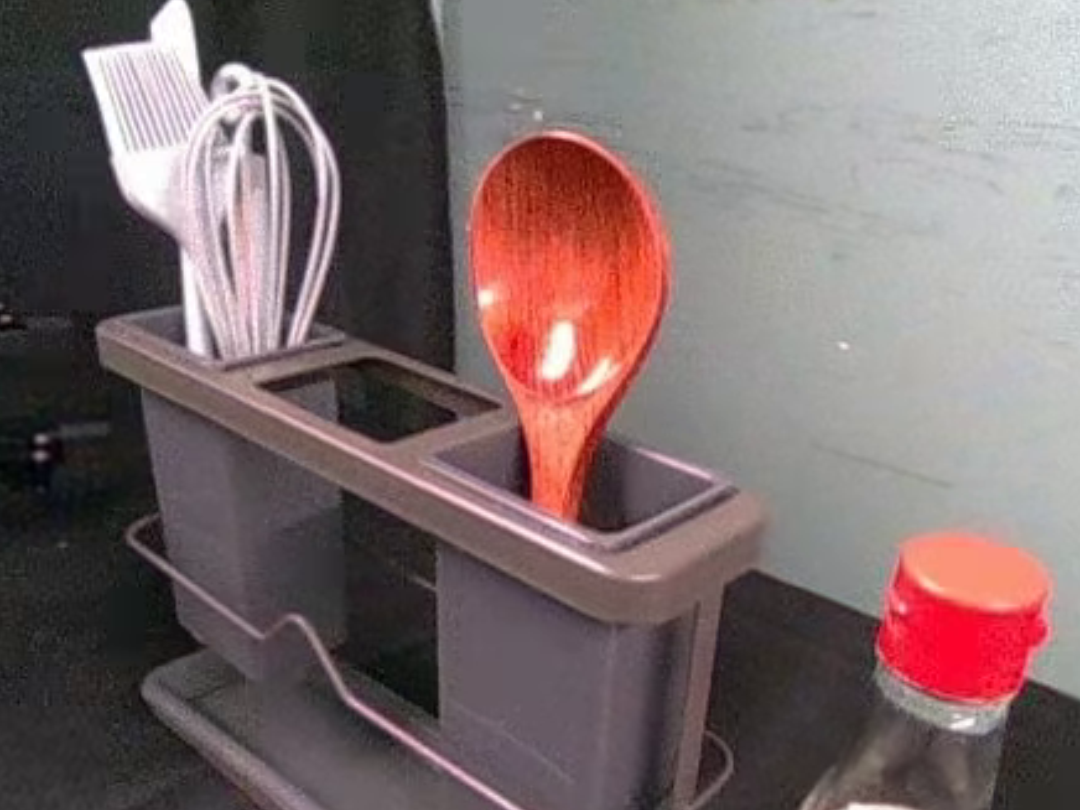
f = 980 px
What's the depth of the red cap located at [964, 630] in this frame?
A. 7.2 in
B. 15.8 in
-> A
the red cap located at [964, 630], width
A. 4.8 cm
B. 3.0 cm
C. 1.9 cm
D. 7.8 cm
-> B
